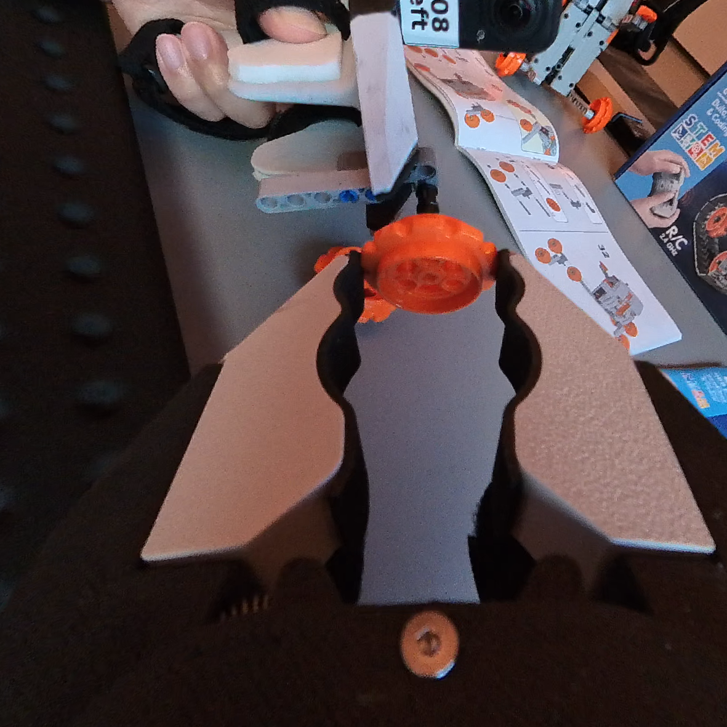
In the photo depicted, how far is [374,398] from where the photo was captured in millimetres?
207

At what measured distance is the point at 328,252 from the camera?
8.91 inches

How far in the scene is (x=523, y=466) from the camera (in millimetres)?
73

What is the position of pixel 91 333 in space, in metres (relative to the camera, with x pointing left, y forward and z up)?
(0.074, 0.153, 0.011)

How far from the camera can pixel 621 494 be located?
67 mm

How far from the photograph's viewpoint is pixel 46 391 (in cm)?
14.2

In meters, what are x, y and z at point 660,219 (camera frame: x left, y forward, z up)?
(-0.274, 0.406, 0.134)

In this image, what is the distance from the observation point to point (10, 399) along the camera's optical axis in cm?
13.8

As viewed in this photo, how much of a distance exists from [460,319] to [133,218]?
0.490 ft

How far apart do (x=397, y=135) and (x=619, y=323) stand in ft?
0.792

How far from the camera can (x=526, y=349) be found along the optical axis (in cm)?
9.5

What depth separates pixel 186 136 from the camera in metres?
0.233

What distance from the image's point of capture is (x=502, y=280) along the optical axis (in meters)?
0.121

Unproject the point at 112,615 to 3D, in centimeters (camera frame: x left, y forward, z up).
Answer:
(2.7, 6.6, -2.7)
